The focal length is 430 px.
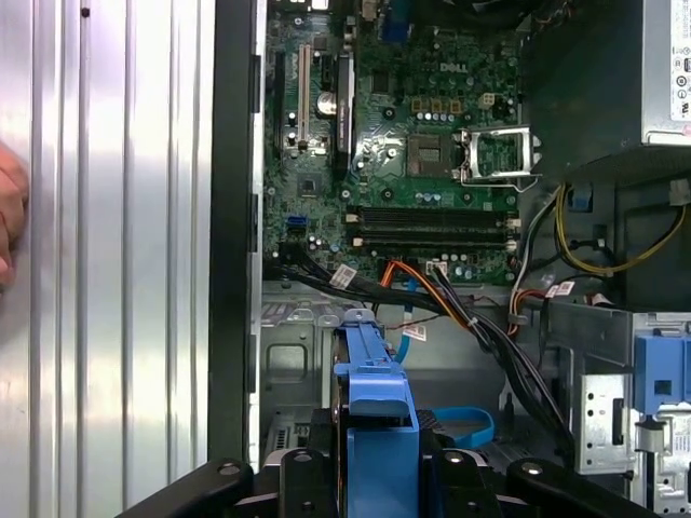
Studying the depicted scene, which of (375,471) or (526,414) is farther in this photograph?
(526,414)

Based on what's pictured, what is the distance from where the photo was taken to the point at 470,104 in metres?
0.402

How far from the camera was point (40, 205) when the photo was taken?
38.3 cm

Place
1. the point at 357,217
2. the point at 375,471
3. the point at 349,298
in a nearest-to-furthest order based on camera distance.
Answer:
the point at 375,471
the point at 349,298
the point at 357,217

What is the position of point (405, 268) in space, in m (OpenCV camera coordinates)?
(0.052, 0.002, 0.358)

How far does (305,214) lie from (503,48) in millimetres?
248

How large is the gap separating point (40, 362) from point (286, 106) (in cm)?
32.0

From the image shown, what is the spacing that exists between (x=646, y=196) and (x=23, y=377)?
587 millimetres

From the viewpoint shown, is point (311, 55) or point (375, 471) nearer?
point (375, 471)

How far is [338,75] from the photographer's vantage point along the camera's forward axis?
1.069 feet

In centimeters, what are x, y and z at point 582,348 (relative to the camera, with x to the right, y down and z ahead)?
(17.4, 6.0, 30.9)

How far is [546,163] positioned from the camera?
370 mm

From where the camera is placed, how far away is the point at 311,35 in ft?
1.274

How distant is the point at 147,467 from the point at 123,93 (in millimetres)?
347

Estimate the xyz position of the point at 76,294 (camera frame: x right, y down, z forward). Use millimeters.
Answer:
(-243, 26, 386)

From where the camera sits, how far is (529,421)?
1.273ft

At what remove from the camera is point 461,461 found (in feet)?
0.365

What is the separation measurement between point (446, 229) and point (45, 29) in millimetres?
408

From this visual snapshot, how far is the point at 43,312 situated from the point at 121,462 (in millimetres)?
154

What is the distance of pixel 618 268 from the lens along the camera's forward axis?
1.160ft

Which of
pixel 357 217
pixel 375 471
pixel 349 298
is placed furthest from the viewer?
pixel 357 217

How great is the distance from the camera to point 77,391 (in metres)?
0.385
